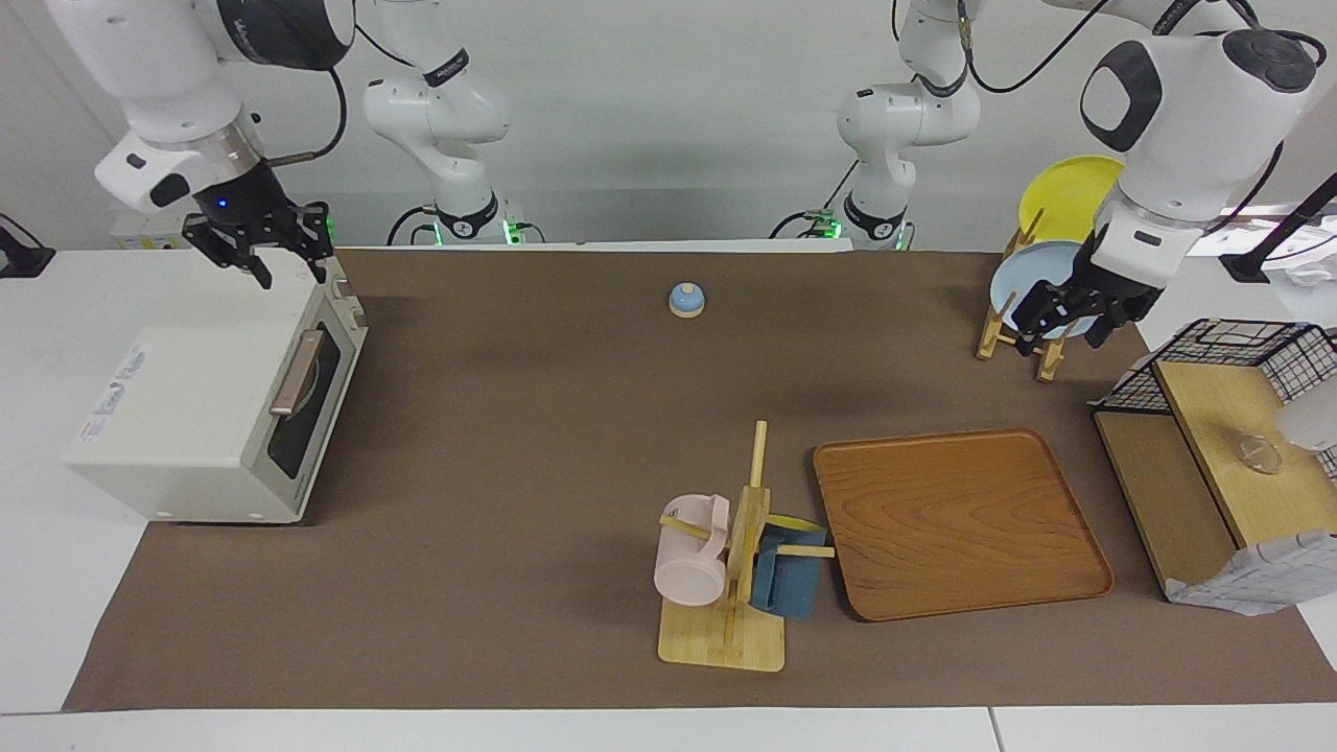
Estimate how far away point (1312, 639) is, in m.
0.852
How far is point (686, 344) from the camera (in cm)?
111.6
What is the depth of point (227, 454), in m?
0.747
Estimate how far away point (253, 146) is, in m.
0.588
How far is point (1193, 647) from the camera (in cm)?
84.1
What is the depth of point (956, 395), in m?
1.055
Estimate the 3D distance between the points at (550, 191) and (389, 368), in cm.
96.3
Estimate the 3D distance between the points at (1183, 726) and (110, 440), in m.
1.329
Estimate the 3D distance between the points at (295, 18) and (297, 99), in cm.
131.2
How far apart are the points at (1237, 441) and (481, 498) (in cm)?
102.4
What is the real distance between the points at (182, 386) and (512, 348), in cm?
45.8
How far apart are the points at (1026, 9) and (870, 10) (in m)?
0.367
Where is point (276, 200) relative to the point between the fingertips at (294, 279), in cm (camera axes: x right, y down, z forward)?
4.6, -6.3, -10.9
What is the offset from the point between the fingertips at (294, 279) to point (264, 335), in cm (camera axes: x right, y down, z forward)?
-9.9, 5.9, 10.3
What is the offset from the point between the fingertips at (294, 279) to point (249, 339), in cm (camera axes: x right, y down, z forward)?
-11.5, 6.5, 9.7
